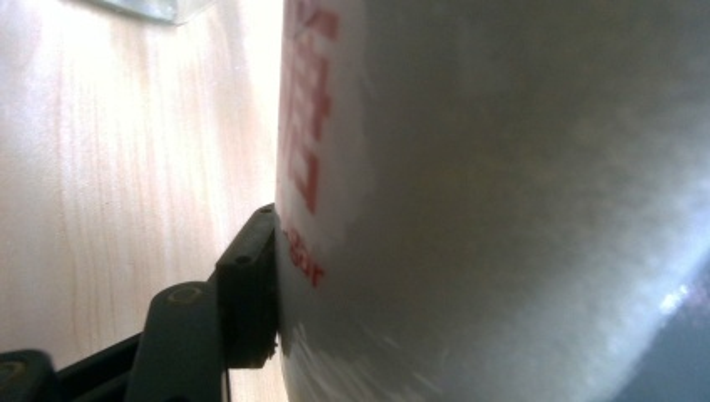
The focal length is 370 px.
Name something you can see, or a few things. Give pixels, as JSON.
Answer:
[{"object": "bag", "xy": [503, 183]}]

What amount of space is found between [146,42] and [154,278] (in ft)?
0.357

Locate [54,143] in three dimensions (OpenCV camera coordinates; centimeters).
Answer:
(-10.6, -2.0, 12.8)

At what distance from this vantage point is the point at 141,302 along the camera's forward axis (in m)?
0.140

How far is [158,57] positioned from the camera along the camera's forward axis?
0.172 metres

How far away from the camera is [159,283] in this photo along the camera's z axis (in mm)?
147

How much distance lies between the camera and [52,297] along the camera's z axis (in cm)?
11.7

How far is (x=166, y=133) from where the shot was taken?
0.166 m

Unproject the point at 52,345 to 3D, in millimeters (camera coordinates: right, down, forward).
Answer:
(-95, 46, 114)

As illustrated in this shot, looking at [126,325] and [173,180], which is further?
[173,180]

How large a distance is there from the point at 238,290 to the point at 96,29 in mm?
146

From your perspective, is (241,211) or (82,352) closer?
(82,352)

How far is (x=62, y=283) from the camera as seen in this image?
0.394 ft

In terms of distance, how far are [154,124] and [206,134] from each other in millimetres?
27

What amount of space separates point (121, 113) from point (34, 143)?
35 mm

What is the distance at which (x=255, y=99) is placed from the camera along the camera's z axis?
0.735ft

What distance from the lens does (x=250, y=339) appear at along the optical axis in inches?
2.81

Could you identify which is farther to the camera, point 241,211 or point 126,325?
point 241,211
